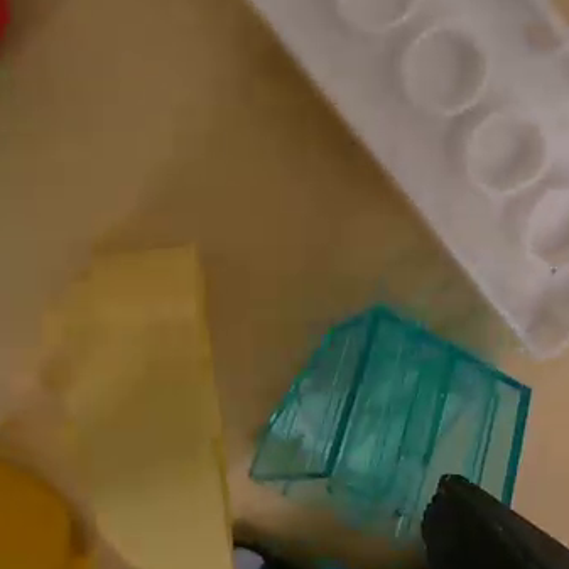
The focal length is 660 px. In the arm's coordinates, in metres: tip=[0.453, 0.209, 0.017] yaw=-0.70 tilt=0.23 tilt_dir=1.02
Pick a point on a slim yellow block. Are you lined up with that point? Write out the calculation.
Slim yellow block: at (147, 428)
Spot straight below the gripper: (190, 500)
Error right in the picture: about -0.006 m
Error up in the picture: about 0.012 m
Picture right, in the arm's axes = (cos(yaw), sin(yaw)) = (cos(-0.70), sin(-0.70)) = (0.765, -0.644)
Picture up, in the arm's axes = (-sin(yaw), cos(yaw)) = (0.644, 0.765)
Move = error right * picture right + error up * picture up = -0.006 * (0.765, -0.644) + 0.012 * (0.644, 0.765) = (0.003, 0.013) m
New position = tip + move = (0.453, 0.209) + (0.003, 0.013) = (0.456, 0.222) m
Distance to move = sqrt(0.003^2 + 0.013^2) = 0.013 m
Lined up (within 0.02 m)? 0.013 < 0.02, so yes
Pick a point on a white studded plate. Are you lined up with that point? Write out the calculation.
White studded plate: at (443, 73)
Spot straight below the gripper: (190, 500)
Error right in the picture: about 0.039 m
Error up in the picture: about 0.061 m
Picture right, in the arm's axes = (cos(yaw), sin(yaw)) = (cos(-0.70), sin(-0.70)) = (0.765, -0.644)
Picture up, in the arm's axes = (-sin(yaw), cos(yaw)) = (0.644, 0.765)
Move = error right * picture right + error up * picture up = 0.039 * (0.765, -0.644) + 0.061 * (0.644, 0.765) = (0.069, 0.022) m
New position = tip + move = (0.453, 0.209) + (0.069, 0.022) = (0.522, 0.231) m
Distance to move = sqrt(0.069^2 + 0.022^2) = 0.072 m
Lined up (within 0.02 m)? 0.072 >= 0.02, so no
